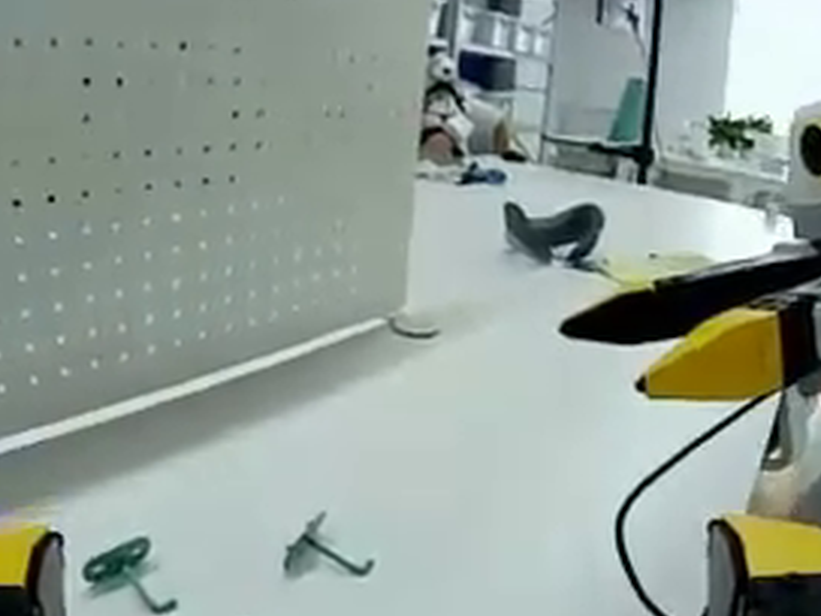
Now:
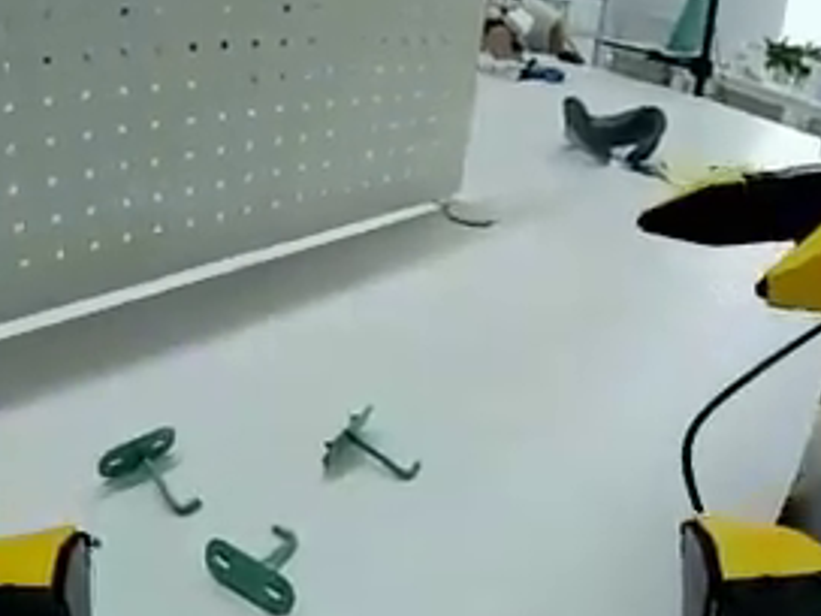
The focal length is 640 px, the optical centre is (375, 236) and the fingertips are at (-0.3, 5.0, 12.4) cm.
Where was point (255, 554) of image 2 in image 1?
out of view
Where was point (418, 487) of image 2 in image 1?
[372, 582]
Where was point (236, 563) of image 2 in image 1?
out of view
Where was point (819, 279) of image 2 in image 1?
[692, 374]
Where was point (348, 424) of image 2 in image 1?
[306, 529]
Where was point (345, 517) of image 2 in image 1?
[308, 612]
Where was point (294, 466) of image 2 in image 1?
[258, 568]
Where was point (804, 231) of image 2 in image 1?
[688, 331]
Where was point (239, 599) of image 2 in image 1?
out of view
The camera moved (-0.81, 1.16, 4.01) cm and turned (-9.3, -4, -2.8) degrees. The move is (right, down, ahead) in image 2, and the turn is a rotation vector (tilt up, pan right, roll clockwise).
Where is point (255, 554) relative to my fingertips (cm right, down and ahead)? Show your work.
Match in image 1: out of view, so can't triangulate
Depth by eye ≈ 25.8 cm
Right of the camera ≈ -5.3 cm
Down from the camera ≈ 14.2 cm
From the fingertips = (right, down, depth) - fingertips = (-5.3, 14.2, 25.8) - (-0.3, 5.0, 12.4) = (-5.0, 9.2, 13.4) cm
Would closing now pinch that exact spot? no
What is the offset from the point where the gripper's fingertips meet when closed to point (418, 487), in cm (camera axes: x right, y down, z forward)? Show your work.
Match in image 1: (372, 582)
Lens distortion: too large to triangulate
Depth by eye ≈ 30.9 cm
Right of the camera ≈ 2.2 cm
Down from the camera ≈ 12.8 cm
From the fingertips = (right, down, depth) - fingertips = (2.2, 12.8, 30.9) - (-0.3, 5.0, 12.4) = (2.5, 7.8, 18.5) cm
Would closing now pinch that exact spot? no
